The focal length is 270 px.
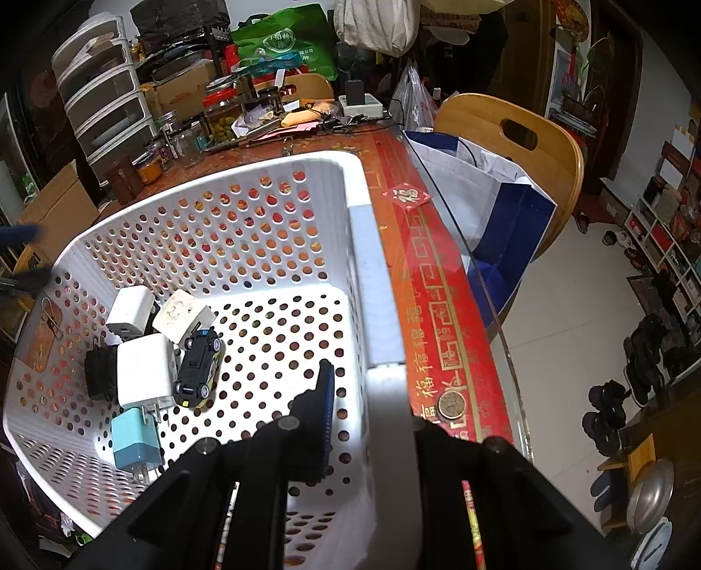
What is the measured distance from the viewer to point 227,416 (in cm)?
17.5

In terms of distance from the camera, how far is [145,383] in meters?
0.16

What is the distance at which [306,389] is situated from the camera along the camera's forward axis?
0.608 ft

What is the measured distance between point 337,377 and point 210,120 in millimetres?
673

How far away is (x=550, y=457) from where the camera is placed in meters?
0.66

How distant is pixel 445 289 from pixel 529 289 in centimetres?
116.7

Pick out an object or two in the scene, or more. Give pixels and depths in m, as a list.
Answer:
- toy car (198, 371): 0.178 m
- coin (454, 404): 0.174 m
- basket (272, 167): 0.157 m
- red table (421, 281): 0.245 m
- teal charger (134, 441): 0.135 m

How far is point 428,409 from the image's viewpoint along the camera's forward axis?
0.580ft

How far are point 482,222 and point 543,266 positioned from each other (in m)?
1.10

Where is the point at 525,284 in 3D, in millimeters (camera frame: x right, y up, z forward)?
(872, 86, 1110)

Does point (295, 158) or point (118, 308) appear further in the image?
point (118, 308)

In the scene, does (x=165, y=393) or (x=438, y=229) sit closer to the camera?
(x=165, y=393)

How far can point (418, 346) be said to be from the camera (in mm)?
206

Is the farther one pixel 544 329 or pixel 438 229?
pixel 544 329

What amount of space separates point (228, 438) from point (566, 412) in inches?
46.31

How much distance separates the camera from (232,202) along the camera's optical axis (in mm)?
174

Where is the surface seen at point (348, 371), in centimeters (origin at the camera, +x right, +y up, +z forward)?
(0.2, -5.0, 19.1)

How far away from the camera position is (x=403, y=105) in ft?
2.04
